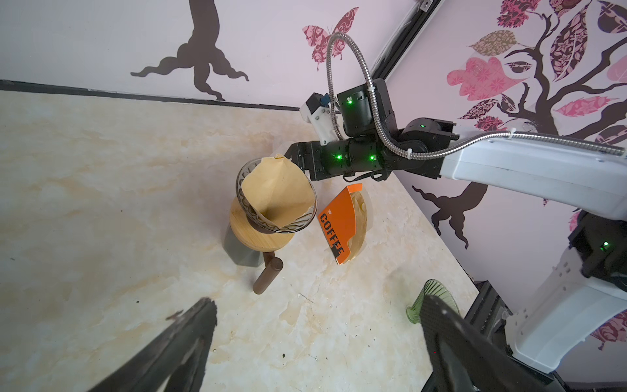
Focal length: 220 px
Is the brown paper coffee filter at (356, 242) at a distance of less than 80 cm from the tips of the gripper fingers? Reply YES or NO.
=> YES
What is the fingertip distance to the brown rod at (273, 262) in cm?
=> 22.3
